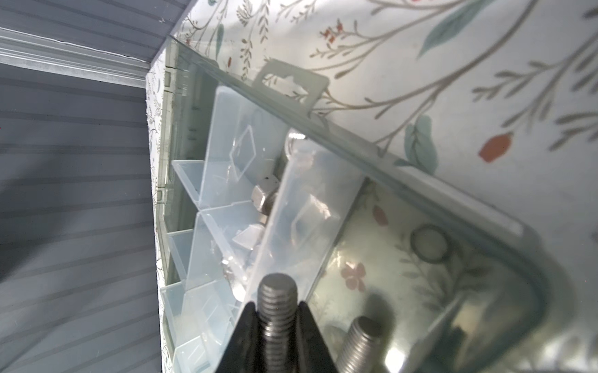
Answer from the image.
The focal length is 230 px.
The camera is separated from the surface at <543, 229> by 3.2 inches.
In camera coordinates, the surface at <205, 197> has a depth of 5.5 inches.
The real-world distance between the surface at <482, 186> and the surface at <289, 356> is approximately 3.5 inches.
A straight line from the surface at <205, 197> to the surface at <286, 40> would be 4.5 inches long.
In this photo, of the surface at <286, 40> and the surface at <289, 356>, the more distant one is the surface at <286, 40>.
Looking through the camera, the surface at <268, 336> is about 3.1 inches away.
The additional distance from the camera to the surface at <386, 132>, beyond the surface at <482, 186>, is 0.9 inches.
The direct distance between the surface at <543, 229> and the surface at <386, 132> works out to 2.4 inches.
